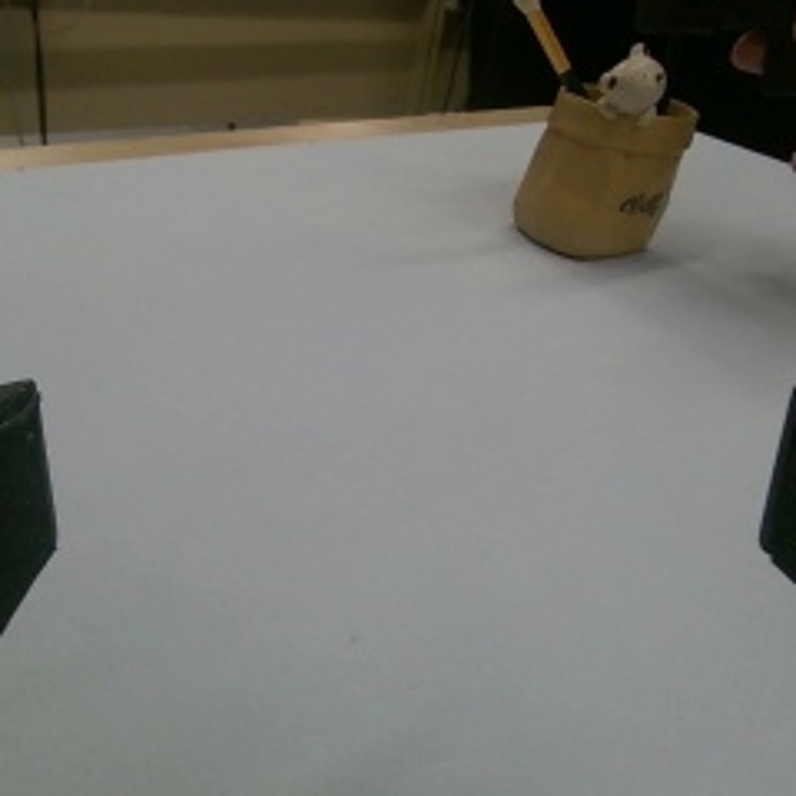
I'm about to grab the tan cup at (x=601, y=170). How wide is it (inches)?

2.9 inches

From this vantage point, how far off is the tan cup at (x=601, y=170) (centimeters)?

36.8 centimeters

